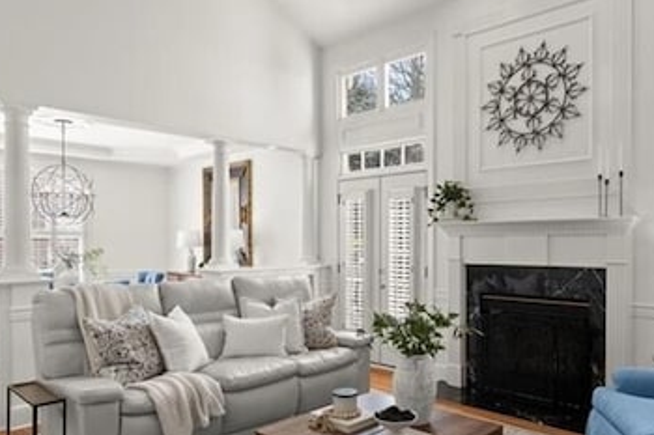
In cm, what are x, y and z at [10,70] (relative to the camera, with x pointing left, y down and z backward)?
(234, -109, -448)

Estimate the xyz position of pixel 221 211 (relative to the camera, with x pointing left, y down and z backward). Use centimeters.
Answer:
(109, -5, -608)

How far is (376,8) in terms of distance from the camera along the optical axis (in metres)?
5.91

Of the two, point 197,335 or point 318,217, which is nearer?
point 197,335

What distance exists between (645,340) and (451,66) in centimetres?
301

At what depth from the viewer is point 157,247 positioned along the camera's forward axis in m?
9.61

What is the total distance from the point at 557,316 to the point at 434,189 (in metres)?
1.71

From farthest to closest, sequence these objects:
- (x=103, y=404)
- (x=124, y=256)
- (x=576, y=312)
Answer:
1. (x=124, y=256)
2. (x=576, y=312)
3. (x=103, y=404)

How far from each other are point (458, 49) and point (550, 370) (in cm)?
305

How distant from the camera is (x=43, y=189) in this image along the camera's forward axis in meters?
7.09

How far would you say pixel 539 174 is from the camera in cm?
474

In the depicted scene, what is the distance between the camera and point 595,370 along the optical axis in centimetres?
418

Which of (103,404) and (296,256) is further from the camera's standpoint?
(296,256)

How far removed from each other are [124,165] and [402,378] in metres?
7.51

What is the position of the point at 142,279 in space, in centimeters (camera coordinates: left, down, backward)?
(247, 86, -786)

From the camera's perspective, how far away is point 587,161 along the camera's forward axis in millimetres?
4429

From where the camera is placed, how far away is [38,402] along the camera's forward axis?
2.92 m

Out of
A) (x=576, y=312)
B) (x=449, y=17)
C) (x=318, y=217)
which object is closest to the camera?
(x=576, y=312)

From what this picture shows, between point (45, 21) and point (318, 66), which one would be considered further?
point (318, 66)

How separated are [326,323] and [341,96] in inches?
122

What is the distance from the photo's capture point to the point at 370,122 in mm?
6263

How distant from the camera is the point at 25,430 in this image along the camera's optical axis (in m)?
4.19

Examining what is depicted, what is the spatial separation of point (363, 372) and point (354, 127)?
9.89 feet
